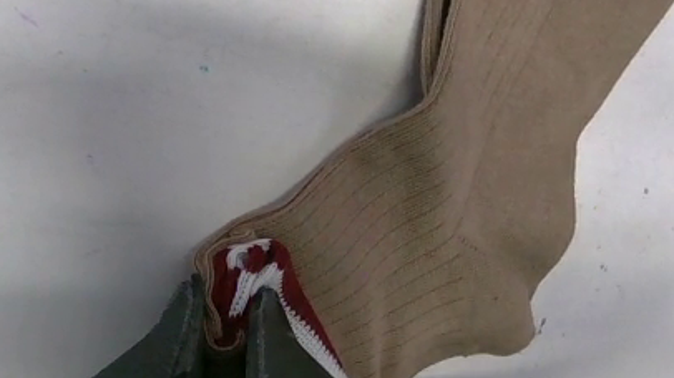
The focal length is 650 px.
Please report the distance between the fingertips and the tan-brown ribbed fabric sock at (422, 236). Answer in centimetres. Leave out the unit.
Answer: 6.4
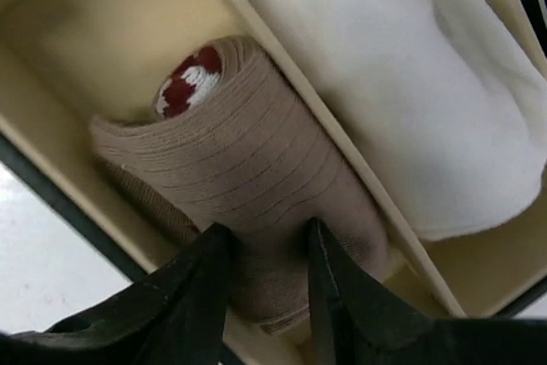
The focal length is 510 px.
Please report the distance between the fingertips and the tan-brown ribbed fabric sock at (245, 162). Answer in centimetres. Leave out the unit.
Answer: 3.8
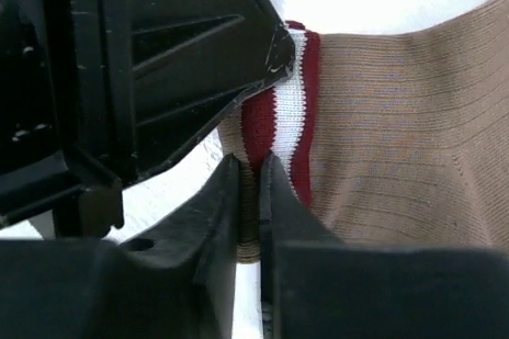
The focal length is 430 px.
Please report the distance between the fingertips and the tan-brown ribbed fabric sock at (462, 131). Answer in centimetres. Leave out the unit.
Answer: 7.5
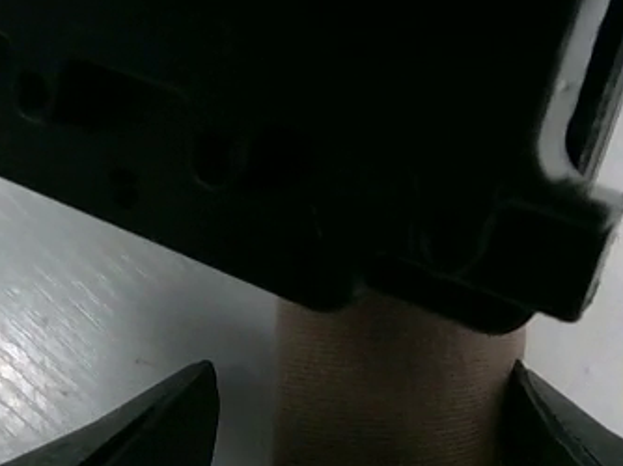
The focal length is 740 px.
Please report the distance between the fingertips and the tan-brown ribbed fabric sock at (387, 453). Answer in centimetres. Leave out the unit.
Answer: 2.7
